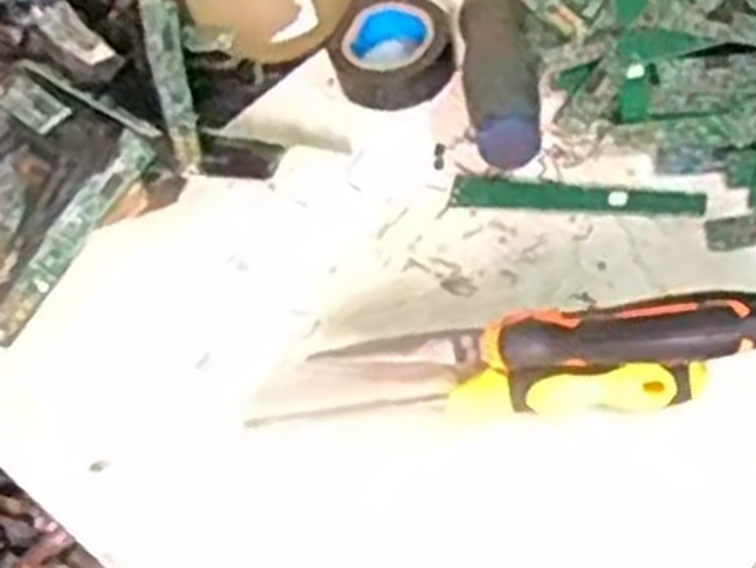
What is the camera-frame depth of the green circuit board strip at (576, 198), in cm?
48.2
